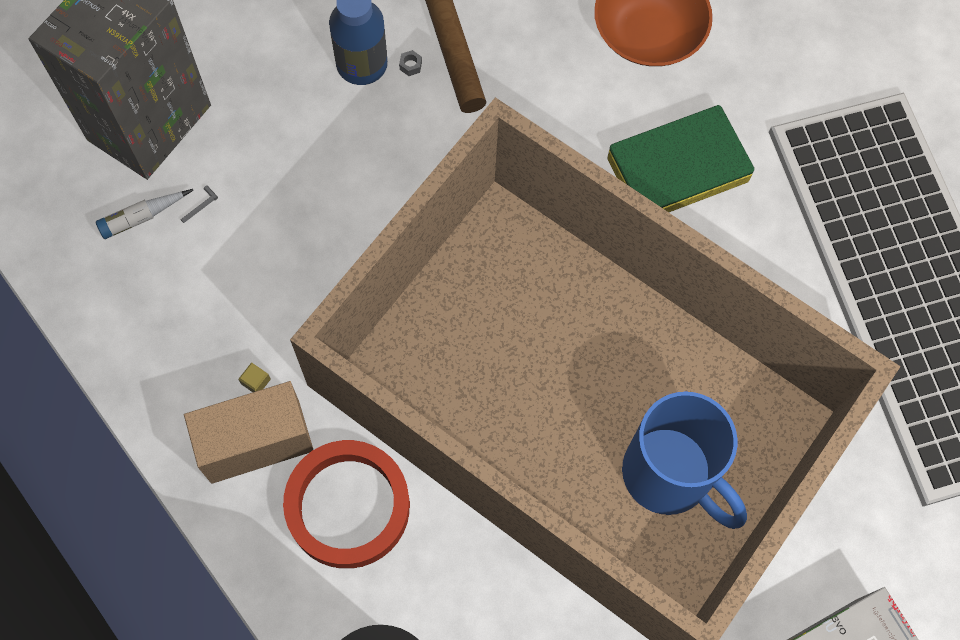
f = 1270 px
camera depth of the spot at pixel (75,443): 201 centimetres
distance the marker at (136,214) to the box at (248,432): 24 centimetres
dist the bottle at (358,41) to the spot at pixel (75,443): 113 centimetres
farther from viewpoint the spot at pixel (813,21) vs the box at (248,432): The spot at pixel (813,21)
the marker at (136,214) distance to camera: 110 centimetres
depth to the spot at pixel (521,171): 108 centimetres
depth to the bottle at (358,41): 110 centimetres
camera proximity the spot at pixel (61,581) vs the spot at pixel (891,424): The spot at pixel (891,424)
